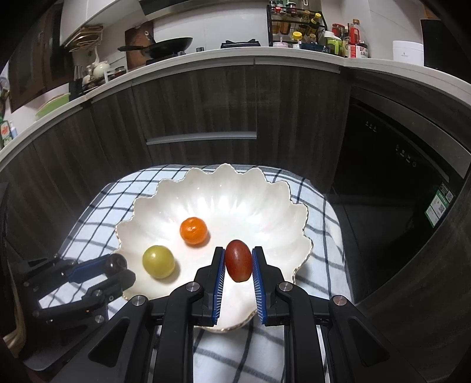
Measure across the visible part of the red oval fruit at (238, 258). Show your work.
Real size ≈ 3.0 cm
Opposite edges: (238, 239), (238, 282)
Size in the image = 282 - 239 = 43 px
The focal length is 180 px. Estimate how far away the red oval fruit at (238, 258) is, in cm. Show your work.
Depth = focal length * real size / size in the image = 180 * 3.0 / 43 = 12.6 cm
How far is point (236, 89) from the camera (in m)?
0.652
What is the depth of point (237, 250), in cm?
11.9
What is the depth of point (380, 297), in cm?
35.1
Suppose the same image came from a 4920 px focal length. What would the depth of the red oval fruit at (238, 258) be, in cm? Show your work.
Depth = focal length * real size / size in the image = 4920 * 3.0 / 43 = 343.3 cm
